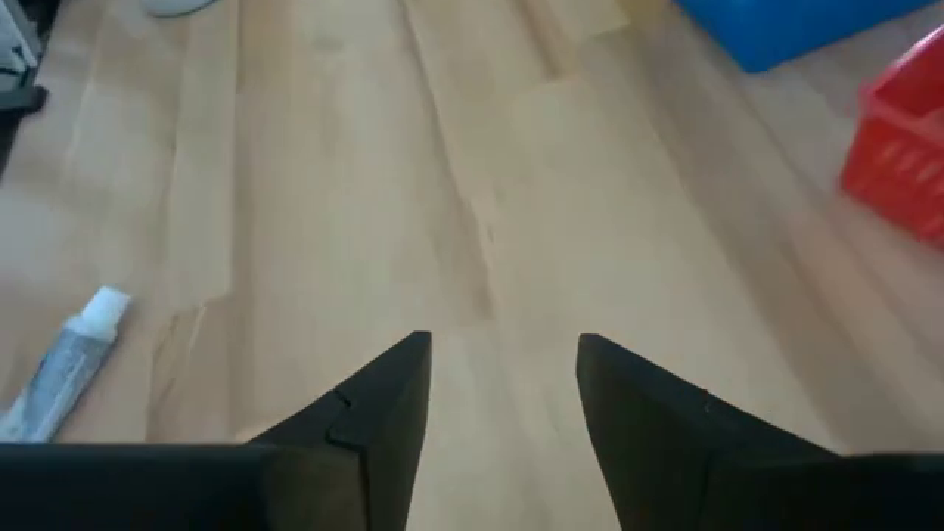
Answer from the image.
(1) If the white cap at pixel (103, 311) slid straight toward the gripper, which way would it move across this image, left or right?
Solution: Right
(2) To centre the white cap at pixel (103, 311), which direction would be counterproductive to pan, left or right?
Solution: Right
